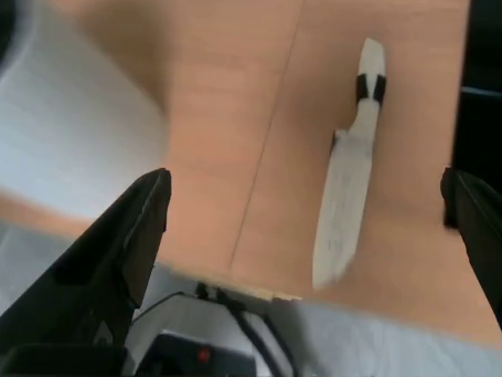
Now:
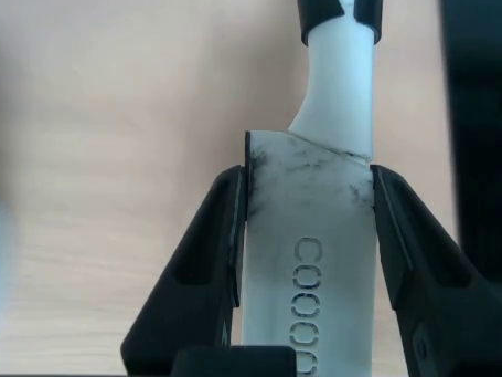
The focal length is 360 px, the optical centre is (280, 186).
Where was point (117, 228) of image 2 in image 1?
[230, 128]
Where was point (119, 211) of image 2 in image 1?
[231, 118]
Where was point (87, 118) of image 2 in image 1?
[214, 59]
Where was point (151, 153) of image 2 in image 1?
[253, 84]
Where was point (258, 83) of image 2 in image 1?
[329, 44]
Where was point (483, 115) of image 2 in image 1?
[487, 79]
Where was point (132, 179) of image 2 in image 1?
[241, 100]
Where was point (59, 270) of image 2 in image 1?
[194, 148]
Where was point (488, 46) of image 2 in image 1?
out of view
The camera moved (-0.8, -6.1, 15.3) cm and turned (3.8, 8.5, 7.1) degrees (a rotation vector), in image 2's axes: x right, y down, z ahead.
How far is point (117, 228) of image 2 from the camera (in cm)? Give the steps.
Same point in image 1: (230, 128)
Lens distortion: small
Corrected for the turn = (230, 128) rotated by (-3.8, -8.5, -7.1) degrees = (169, 161)
Parallax in y = 161 - 228 = -67 px
Pixels from centre = 161 - 186 = -25 px
Depth = (focal length · move down - pixels from centre · move ahead) / parallax = (360 · (-6.1) - (-25) · 15.3) / (-67) = (-2196 - (-382.5)) / (-67) = -1813.5 / (-67) = 27.1 cm
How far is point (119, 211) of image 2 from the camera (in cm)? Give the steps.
Same point in image 1: (231, 118)
Lens distortion: small
Corrected for the turn = (231, 118) rotated by (-3.8, -8.5, -7.1) degrees = (169, 151)
Parallax in y = 151 - 211 = -60 px
Pixels from centre = 151 - 186 = -35 px
Depth = (focal length · move down - pixels from centre · move ahead) / parallax = (360 · (-6.1) - (-35) · 15.3) / (-60) = (-2196 - (-535.5)) / (-60) = -1660.5 / (-60) = 27.7 cm
